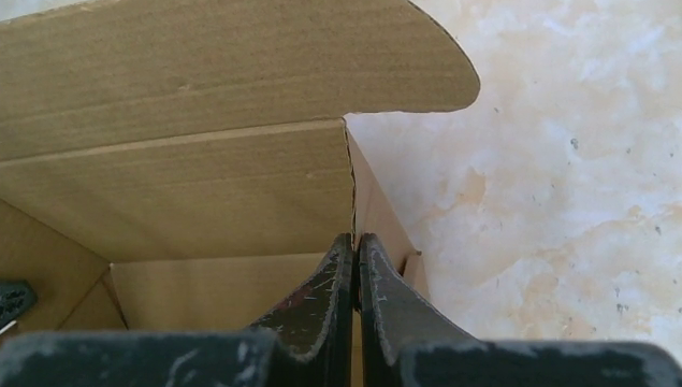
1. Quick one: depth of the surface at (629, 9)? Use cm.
It's 24 cm away.
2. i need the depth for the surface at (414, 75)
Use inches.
About 5 in.
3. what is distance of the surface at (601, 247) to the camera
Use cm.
Somewhere near 21 cm.
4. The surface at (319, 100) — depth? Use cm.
13 cm, roughly.
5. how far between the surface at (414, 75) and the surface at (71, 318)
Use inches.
My estimate is 8 in.
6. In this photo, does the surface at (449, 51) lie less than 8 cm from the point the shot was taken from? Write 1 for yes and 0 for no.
0
